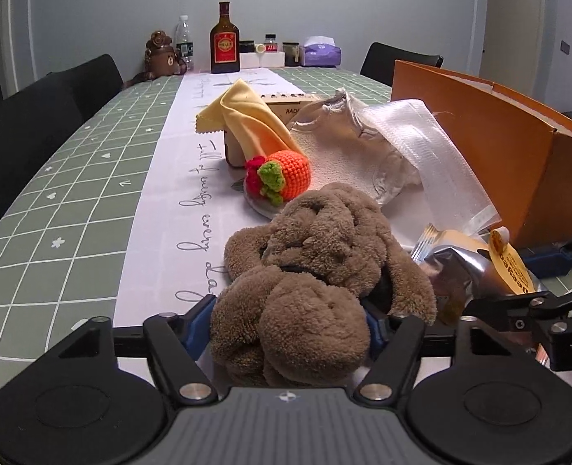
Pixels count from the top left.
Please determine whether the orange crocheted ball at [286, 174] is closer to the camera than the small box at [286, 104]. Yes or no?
yes
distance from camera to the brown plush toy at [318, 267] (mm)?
Approximately 143 mm.
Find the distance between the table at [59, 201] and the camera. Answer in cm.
Approximately 27.4 cm.
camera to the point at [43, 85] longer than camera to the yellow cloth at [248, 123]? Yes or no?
yes
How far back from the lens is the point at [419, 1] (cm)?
Depth: 101.8 cm.
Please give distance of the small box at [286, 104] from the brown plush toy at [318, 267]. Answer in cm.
Around 20.7 cm.
